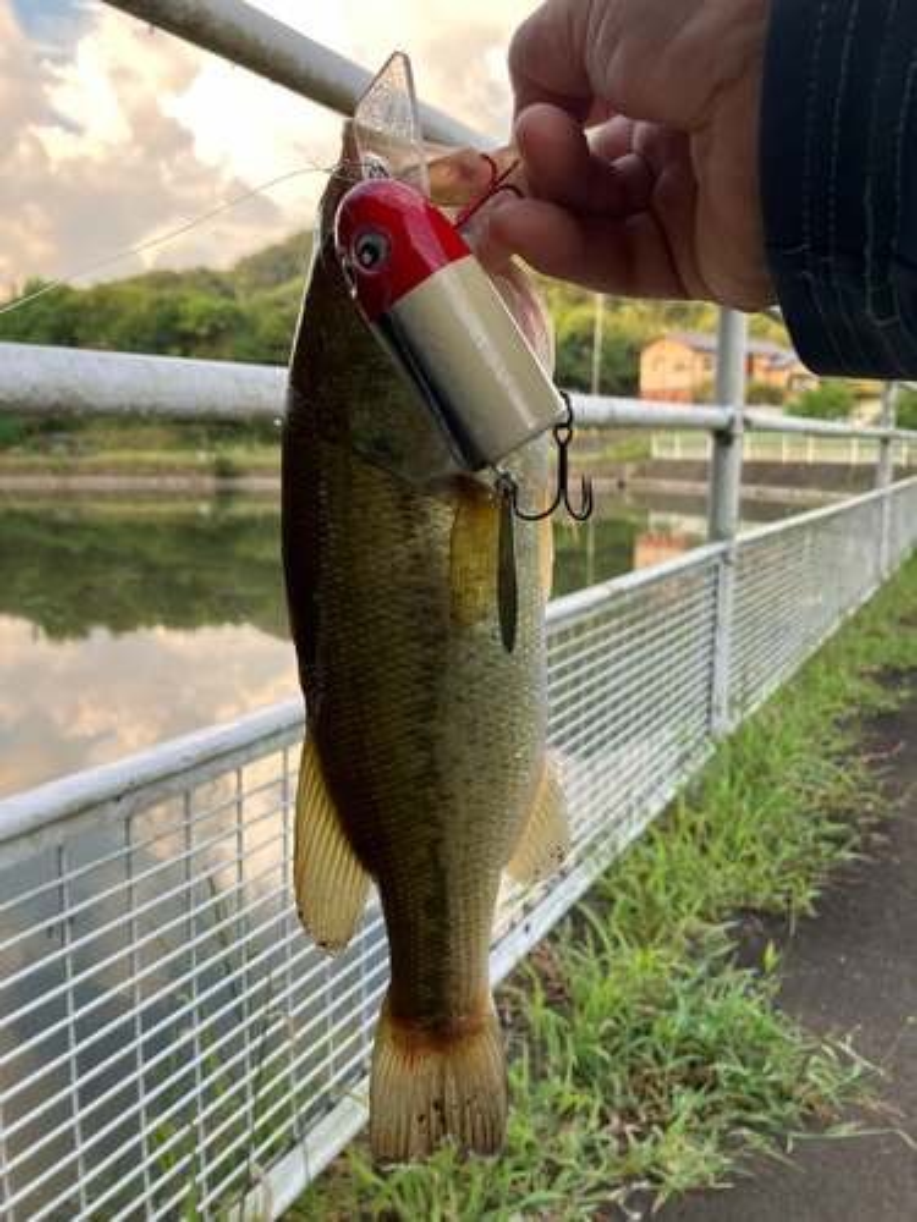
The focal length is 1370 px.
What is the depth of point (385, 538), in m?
1.016
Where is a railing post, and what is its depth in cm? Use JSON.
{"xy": [727, 502], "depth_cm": 349.3}
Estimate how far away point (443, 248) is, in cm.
83.5
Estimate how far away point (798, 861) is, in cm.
306.0
